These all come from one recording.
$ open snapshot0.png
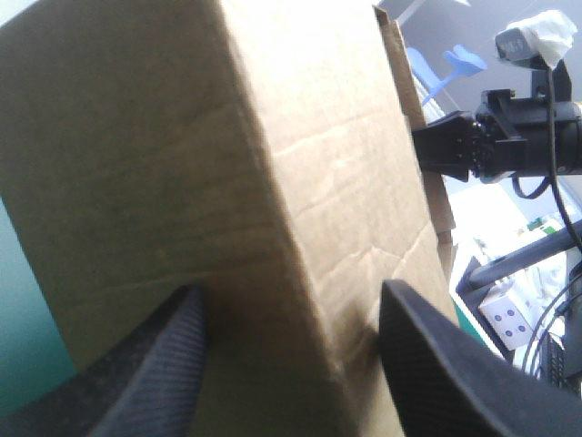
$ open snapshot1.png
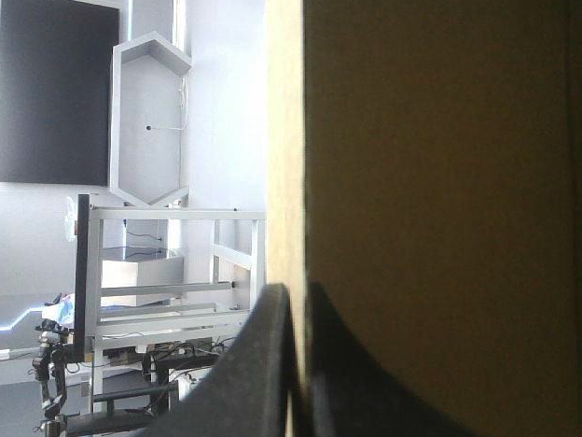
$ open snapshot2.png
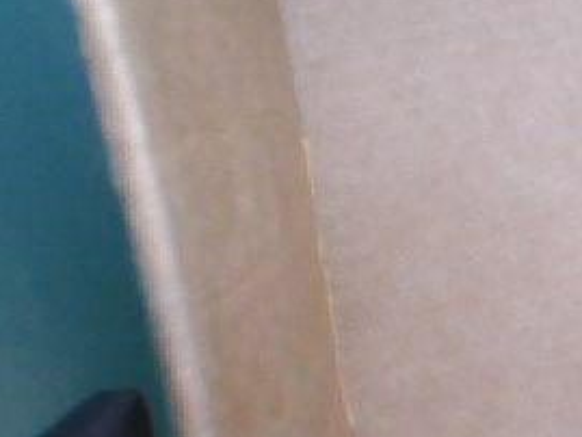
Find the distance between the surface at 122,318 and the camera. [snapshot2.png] It's 0.209 m away.
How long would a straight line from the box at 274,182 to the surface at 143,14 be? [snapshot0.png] Close to 0.047 m.
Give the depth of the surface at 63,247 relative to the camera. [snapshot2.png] 0.208 m or so.
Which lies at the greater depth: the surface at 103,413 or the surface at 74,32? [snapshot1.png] The farther one is the surface at 74,32.
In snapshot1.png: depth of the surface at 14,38 I'd estimate 4.147 m.
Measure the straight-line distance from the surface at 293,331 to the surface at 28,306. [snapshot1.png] Roughly 5.346 m.
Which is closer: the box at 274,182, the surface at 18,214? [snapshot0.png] Going with the box at 274,182.
